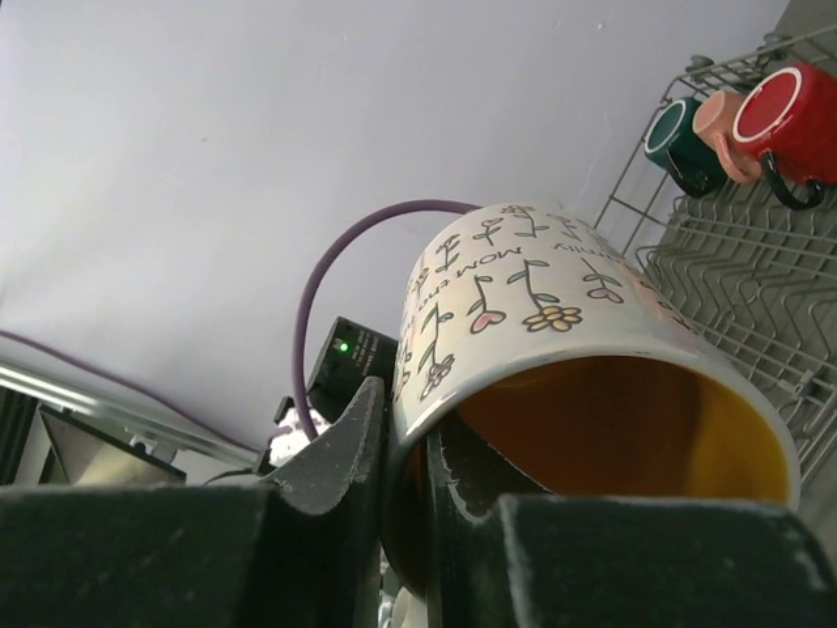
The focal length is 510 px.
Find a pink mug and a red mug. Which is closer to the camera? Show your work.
Pink mug: pixel (713, 121), depth ≈ 52.5 cm
Red mug: pixel (786, 121), depth ≈ 43.3 cm
Comparison: 43.3 < 52.5
Closer to the camera: red mug
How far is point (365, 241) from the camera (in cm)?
75.3
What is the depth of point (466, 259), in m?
0.143
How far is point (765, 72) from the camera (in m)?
0.548
